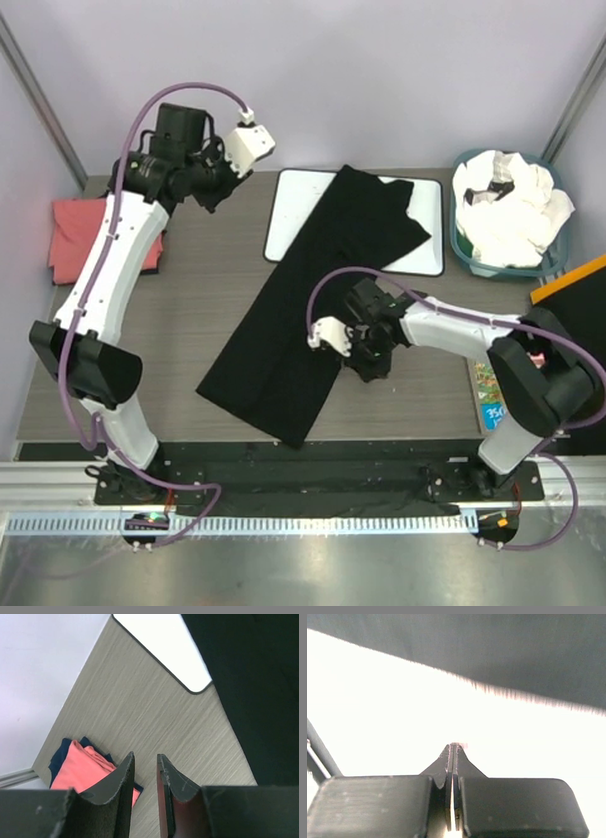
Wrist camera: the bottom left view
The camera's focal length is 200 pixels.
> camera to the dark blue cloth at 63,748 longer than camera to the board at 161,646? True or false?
true
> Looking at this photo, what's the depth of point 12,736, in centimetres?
50.0 cm
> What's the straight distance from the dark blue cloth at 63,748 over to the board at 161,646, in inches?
14.2 in
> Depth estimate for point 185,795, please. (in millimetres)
73 mm
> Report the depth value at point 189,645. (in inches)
16.5 in
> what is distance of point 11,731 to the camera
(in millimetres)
488 mm
